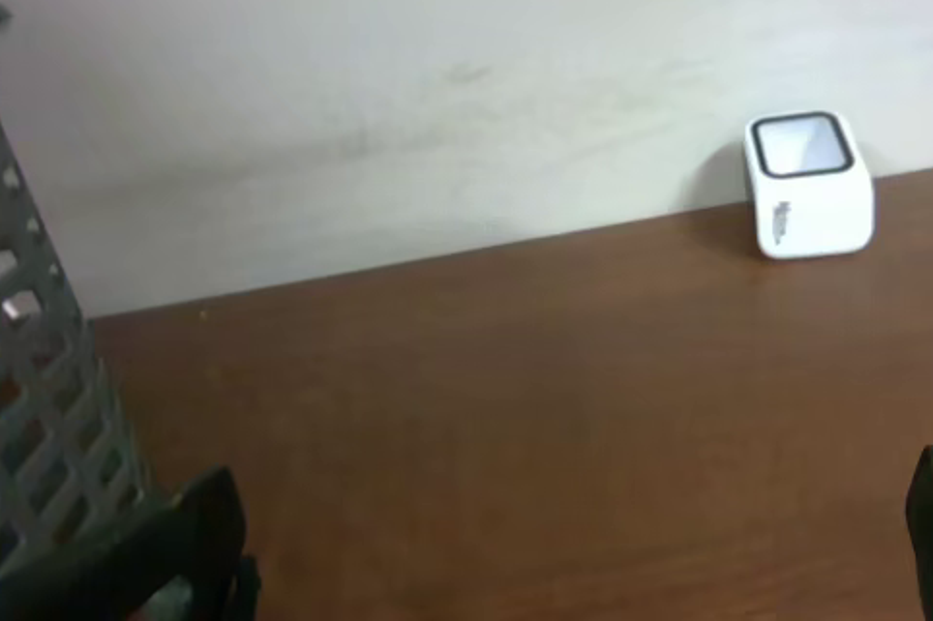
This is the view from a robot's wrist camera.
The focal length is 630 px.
how far ahead along the gripper direction is the grey basket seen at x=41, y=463
(in centimetres)
Answer:
~12.6 cm
Sideways, where's the grey basket compared to the fingertips? (in centimetres)
Answer:
left 21.5 cm
